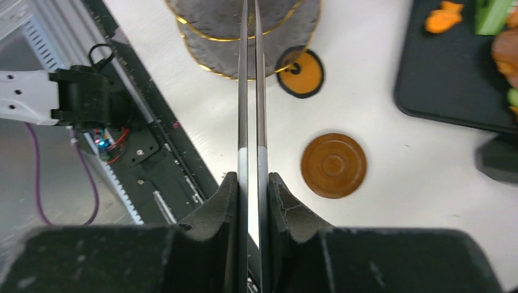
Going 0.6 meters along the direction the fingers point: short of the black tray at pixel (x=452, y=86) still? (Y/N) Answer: N
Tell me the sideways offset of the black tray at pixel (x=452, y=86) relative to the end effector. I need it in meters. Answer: right: 0.320
